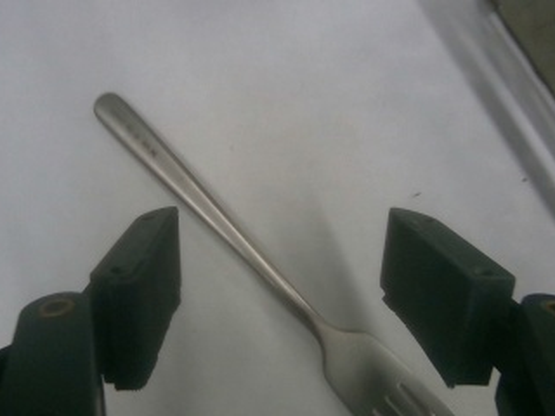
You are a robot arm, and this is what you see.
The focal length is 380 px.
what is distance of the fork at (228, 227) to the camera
5.5 in

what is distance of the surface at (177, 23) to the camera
6.3 in

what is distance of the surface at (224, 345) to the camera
5.3 in

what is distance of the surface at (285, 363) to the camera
5.2 in

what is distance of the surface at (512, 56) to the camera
6.1 in

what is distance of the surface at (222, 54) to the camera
6.2 in

